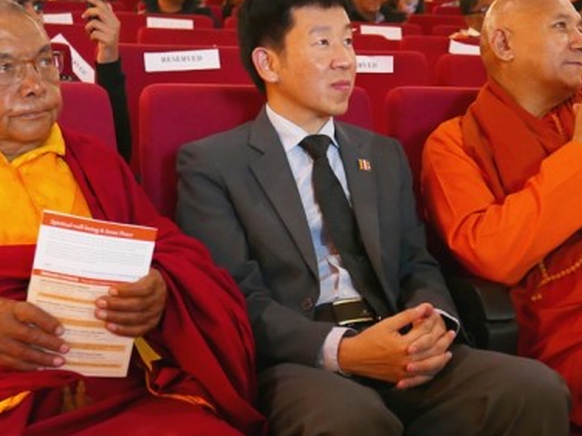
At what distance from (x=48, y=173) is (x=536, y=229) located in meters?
0.85

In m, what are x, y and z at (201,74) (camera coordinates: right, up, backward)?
(-0.25, 0.40, -2.73)

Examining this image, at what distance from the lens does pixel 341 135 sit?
1.87m

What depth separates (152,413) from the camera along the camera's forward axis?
1428 millimetres

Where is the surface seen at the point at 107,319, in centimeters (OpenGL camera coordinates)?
(-26, -15, -141)

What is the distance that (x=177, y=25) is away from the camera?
410cm

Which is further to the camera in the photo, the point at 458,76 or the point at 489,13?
the point at 458,76

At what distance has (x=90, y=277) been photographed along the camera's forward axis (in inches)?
55.2

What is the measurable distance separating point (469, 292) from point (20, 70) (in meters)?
0.86

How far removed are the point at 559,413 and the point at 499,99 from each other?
2.41ft

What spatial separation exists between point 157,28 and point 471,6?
89.9 inches

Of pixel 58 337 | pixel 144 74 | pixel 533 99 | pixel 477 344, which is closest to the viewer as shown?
pixel 58 337

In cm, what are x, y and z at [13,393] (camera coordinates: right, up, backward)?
(-38, -24, -137)

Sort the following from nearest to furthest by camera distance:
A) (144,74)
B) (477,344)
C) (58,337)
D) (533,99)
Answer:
1. (58,337)
2. (477,344)
3. (533,99)
4. (144,74)

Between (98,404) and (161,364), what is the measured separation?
0.16 metres

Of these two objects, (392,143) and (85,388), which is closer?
(85,388)

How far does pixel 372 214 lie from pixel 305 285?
19cm

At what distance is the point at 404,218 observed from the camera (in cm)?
186

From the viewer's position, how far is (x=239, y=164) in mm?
1772

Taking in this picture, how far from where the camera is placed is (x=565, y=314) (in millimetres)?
1768

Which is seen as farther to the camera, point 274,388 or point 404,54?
point 404,54

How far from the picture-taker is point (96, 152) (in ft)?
5.64

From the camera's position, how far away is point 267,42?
1897mm
